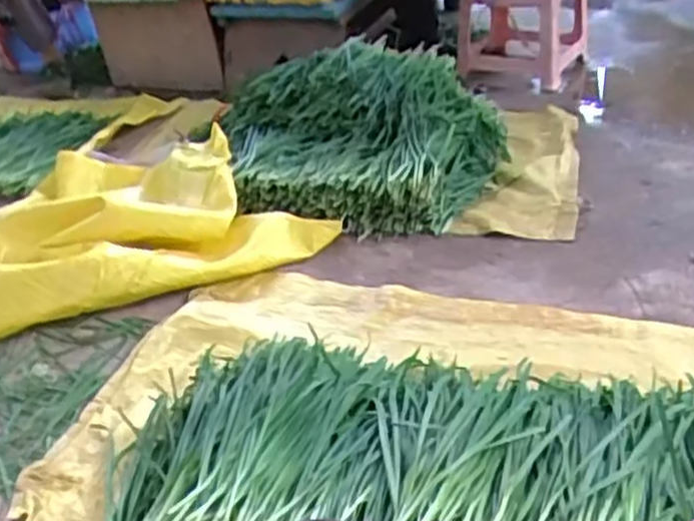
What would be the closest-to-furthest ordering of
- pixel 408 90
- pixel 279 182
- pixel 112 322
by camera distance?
1. pixel 112 322
2. pixel 279 182
3. pixel 408 90

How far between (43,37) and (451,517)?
5.707 feet

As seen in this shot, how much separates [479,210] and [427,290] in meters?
0.291

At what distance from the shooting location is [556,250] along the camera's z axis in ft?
4.430

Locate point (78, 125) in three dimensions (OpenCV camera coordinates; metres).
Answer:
(-0.587, -0.294, 1.710)

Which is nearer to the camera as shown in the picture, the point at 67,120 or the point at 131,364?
the point at 131,364

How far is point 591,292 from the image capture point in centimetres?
121.3

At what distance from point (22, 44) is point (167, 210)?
1.099 metres

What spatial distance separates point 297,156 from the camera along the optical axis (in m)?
1.467

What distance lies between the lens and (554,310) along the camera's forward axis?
3.871 feet

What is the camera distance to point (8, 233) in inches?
50.54

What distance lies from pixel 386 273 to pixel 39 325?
54.4 centimetres

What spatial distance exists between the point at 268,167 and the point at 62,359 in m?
0.516

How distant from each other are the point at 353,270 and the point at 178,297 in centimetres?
28.6

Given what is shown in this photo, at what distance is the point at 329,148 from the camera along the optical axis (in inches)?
57.48

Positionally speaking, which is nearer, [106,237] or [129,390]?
[129,390]

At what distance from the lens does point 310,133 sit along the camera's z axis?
1506 millimetres

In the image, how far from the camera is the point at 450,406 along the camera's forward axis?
2.824ft

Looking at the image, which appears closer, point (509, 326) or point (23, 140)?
point (509, 326)

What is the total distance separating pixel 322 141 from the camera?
149.0cm

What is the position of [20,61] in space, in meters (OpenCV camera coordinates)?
(-0.894, -0.544, 2.143)

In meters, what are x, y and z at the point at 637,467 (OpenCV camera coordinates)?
(0.271, 0.193, 0.728)

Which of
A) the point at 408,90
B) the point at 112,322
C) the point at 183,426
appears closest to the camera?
the point at 183,426
